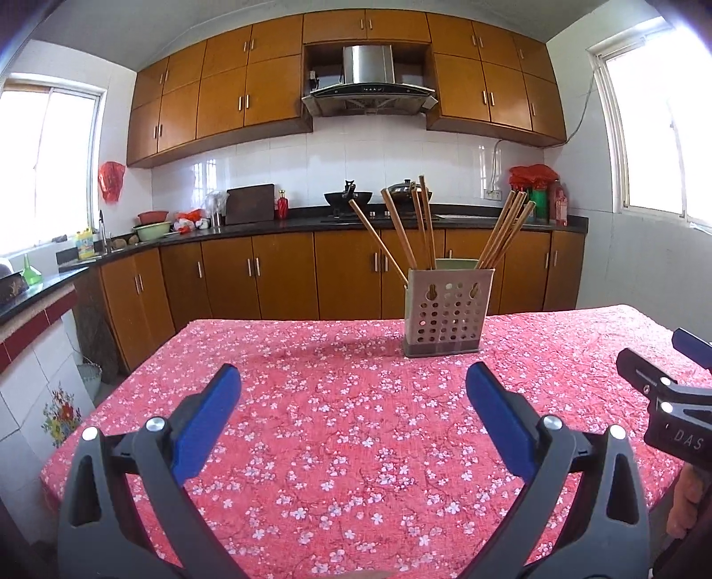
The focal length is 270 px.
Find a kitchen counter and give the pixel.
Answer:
(312, 221)

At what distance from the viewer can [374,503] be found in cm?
18.6

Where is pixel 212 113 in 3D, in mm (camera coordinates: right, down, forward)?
(-1051, -1313, 1508)

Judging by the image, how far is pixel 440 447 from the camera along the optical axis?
24.6cm

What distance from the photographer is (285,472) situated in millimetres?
220

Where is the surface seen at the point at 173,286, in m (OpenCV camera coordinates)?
(-1.330, -0.036, 1.693)

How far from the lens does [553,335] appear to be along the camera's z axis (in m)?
0.454

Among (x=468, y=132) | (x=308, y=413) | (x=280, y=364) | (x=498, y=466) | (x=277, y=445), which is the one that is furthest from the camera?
(x=468, y=132)

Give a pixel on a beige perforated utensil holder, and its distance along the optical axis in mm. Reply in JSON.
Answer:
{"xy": [448, 314], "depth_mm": 408}

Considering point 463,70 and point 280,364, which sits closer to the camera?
point 280,364

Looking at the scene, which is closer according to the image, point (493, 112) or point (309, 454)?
point (309, 454)

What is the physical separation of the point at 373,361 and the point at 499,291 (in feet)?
5.056

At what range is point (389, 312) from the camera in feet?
5.595

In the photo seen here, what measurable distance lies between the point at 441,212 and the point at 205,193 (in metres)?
2.031

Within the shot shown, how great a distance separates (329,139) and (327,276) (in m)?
1.147

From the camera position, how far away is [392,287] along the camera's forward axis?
5.429ft

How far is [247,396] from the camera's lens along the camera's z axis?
13.12 inches

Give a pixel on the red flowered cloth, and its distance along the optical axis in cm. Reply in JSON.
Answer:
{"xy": [338, 428], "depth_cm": 28.4}

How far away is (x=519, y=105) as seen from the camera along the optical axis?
142.2cm

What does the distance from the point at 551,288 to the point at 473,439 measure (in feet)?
6.215
